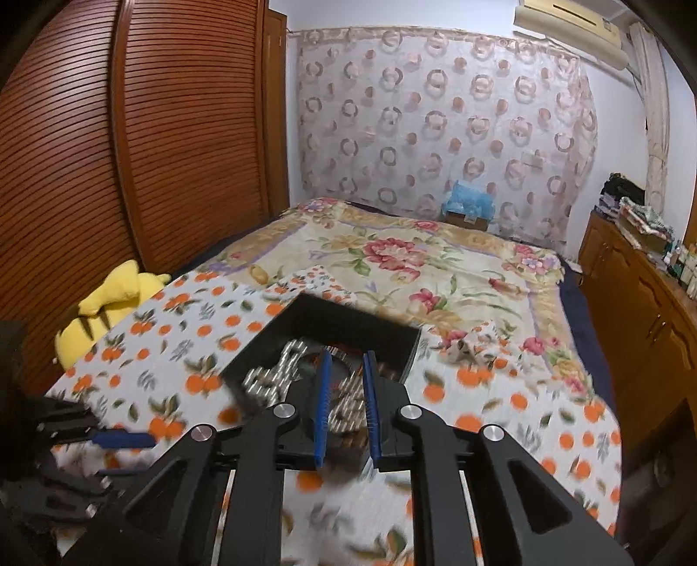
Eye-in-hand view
<question>What's the depth of the spot at x=360, y=127 in this frame?
Options: 7.94 m | 1.75 m | 4.80 m | 2.90 m</question>
<answer>1.75 m</answer>
<question>What's the depth of the spot at x=126, y=353 in this frame?
Options: 0.16 m | 0.27 m</question>
<answer>0.27 m</answer>
<question>What's the depth of the spot at x=308, y=70 in this frame?
Options: 3.47 m | 1.58 m</question>
<answer>1.58 m</answer>
<question>What's the depth of the spot at x=534, y=134 in this frame?
Options: 0.59 m | 1.25 m | 2.62 m</question>
<answer>1.25 m</answer>
<question>What's the depth of the spot at x=467, y=178 in this frame?
Options: 3.56 m | 1.68 m</question>
<answer>1.68 m</answer>
<question>What's the depth of the spot at x=455, y=116 in this frame?
Options: 0.68 m | 1.45 m | 0.32 m</question>
<answer>1.45 m</answer>
<question>Measure how far the spot at x=534, y=134 and the spot at x=308, y=70 are from each other.
Options: 2.76 m | 1.77 m | 1.13 m | 0.72 m</question>
<answer>1.77 m</answer>
<question>Depth reading at the spot at x=570, y=209?
Options: 0.63 m | 1.35 m | 0.29 m | 2.91 m</question>
<answer>1.35 m</answer>
